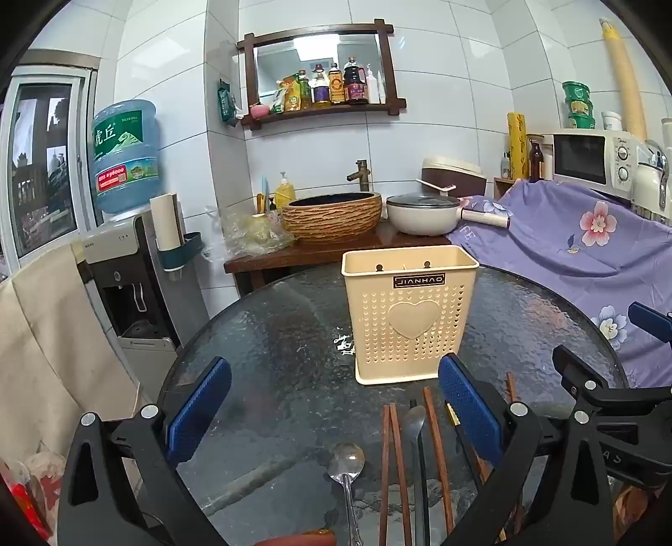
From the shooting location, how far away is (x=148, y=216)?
619 mm

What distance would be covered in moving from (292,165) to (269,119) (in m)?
0.262

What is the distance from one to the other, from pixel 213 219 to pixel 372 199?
57.7 centimetres

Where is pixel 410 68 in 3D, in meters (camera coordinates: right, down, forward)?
(0.378, -1.080, 0.920)

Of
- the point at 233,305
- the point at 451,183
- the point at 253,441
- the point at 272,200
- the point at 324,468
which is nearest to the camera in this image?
the point at 324,468

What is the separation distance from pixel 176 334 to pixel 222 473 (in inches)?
27.97

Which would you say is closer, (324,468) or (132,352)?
(324,468)

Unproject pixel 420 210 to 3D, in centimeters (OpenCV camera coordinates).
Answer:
(28.1, -24.1, 80.0)

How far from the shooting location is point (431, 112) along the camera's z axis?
102.4cm

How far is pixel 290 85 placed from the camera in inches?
35.81

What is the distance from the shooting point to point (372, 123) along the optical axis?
106.1 centimetres

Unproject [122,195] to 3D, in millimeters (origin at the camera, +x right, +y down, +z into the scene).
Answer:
(-689, -281, 581)

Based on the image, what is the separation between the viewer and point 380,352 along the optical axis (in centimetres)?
29.4

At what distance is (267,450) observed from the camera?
0.232m

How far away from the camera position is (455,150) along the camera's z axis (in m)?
1.099

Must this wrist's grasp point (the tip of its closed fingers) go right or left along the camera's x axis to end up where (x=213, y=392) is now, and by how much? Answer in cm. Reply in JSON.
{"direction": "left", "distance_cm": 4.8}

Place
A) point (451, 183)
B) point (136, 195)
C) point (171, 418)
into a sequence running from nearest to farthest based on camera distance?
point (171, 418) < point (136, 195) < point (451, 183)

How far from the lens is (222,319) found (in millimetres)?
501

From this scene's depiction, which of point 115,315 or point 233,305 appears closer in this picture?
point 233,305

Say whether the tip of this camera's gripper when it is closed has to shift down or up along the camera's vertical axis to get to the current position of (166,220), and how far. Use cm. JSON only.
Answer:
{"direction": "up", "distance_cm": 22.1}

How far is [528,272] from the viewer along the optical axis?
0.671 metres

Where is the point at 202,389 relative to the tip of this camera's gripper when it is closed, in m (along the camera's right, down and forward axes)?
(-0.048, 0.004, -0.051)

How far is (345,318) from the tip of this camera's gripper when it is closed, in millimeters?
337

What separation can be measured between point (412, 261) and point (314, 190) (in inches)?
39.81

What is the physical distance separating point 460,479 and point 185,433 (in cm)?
24.4

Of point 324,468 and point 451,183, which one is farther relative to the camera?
point 451,183

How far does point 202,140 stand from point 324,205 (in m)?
0.515
